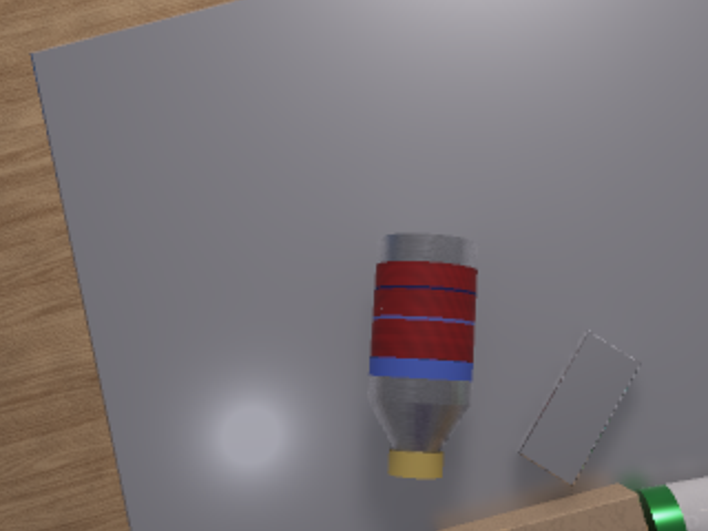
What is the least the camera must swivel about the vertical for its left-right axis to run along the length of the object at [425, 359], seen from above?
around 86°

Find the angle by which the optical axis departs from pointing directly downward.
around 9°

